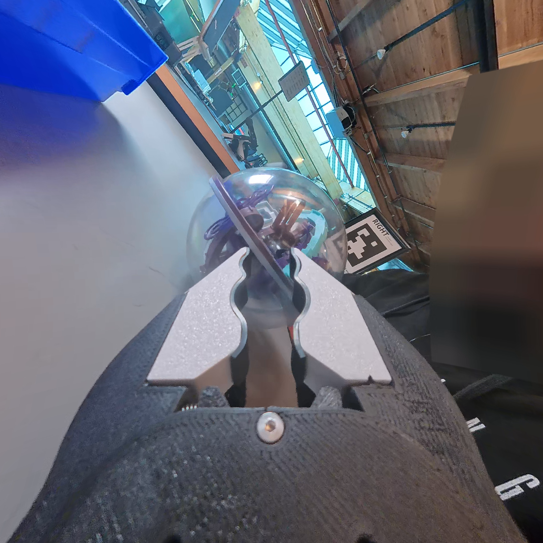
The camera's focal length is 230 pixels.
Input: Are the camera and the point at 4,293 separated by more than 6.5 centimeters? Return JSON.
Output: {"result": true}
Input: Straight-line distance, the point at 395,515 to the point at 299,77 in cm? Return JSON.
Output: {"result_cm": 347.5}
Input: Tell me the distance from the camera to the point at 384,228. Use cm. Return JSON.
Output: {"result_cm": 94.3}
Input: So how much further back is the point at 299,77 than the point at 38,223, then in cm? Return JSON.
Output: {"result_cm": 250.7}
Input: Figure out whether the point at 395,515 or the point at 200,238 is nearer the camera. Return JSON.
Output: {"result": "point at 395,515"}
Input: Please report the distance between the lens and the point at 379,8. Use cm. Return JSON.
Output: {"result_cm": 318.9}
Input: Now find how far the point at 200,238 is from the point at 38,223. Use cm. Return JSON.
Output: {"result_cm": 8.9}
